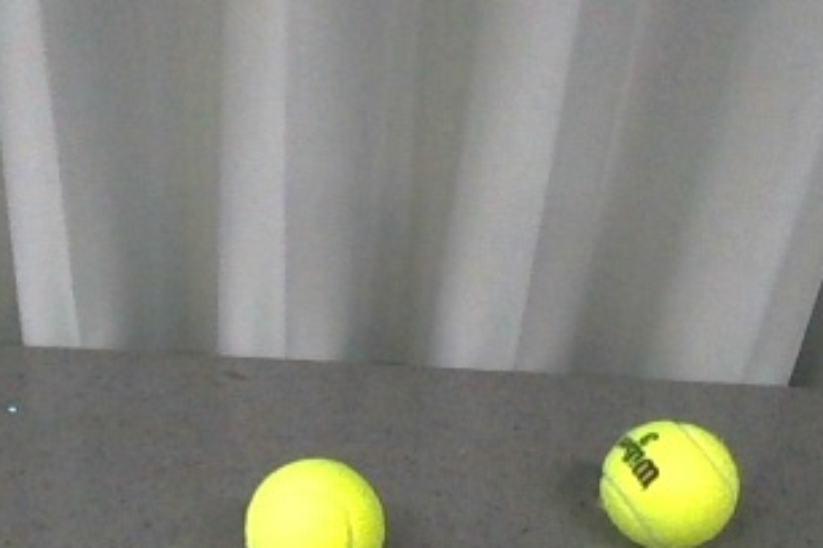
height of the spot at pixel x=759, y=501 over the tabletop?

0.0 centimetres.

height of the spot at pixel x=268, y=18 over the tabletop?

23.0 centimetres.

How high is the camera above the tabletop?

34.9 centimetres.

